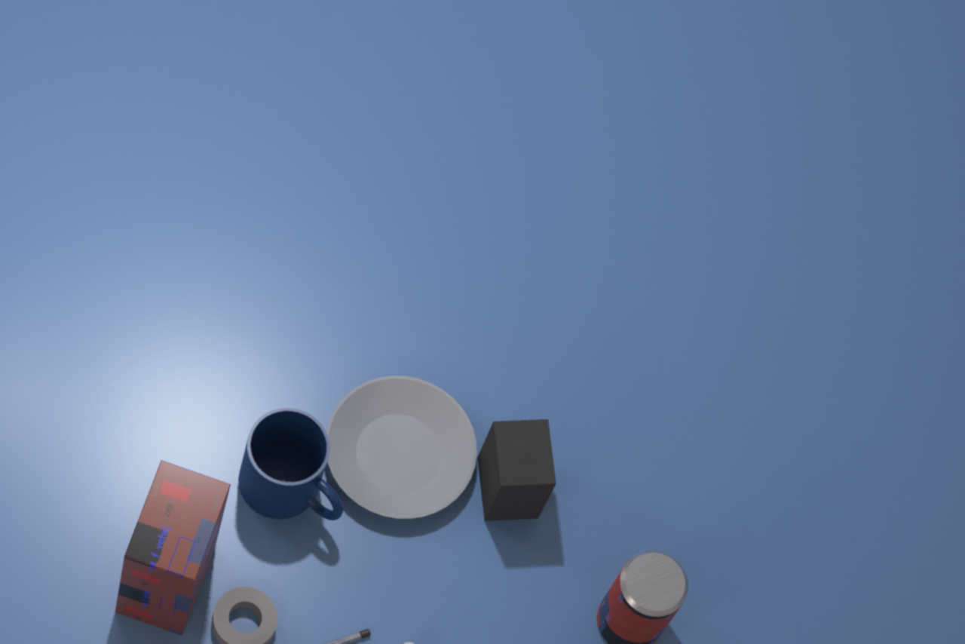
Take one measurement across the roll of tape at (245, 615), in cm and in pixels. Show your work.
Physical size: about 6.1 cm
Endpoints: (212, 615), (277, 615)
Size in pixels = 277 - 212 = 65 px
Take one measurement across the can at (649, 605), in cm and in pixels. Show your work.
Physical size: about 6.5 cm
Endpoints: (613, 583), (671, 619)
Size in pixels = sqrt((671 - 613)^2 + (619 - 583)^2) = 68 px
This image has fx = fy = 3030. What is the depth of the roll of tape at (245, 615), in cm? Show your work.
Distance from the camera = focal length * physical size / size in pixels = 3030 * 6.1 / 65 = 284.4 cm
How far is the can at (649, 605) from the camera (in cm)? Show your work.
Distance from the camera = focal length * physical size / size in pixels = 3030 * 6.5 / 68 = 289.6 cm
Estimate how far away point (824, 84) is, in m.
3.256
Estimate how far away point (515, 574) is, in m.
2.974
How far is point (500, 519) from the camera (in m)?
2.992
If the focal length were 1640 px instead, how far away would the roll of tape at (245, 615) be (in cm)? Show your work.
Distance from the camera = focal length * physical size / size in pixels = 1640 * 6.1 / 65 = 153.9 cm
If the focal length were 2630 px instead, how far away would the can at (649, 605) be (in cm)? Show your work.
Distance from the camera = focal length * physical size / size in pixels = 2630 * 6.5 / 68 = 251.4 cm
